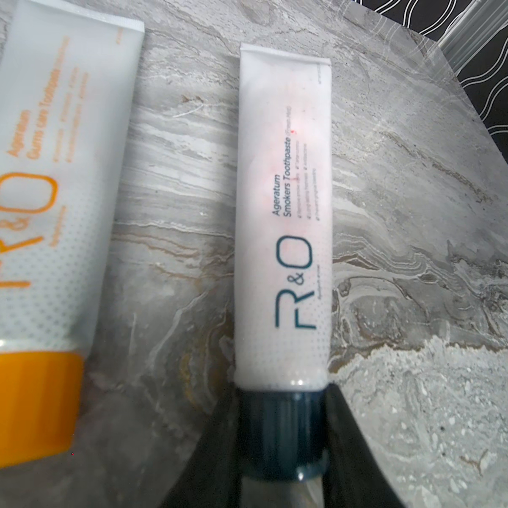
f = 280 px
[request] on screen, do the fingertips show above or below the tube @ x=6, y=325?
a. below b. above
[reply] a
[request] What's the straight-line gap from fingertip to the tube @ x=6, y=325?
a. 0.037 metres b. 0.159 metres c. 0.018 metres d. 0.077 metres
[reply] d
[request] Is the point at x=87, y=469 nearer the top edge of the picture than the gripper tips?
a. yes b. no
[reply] b
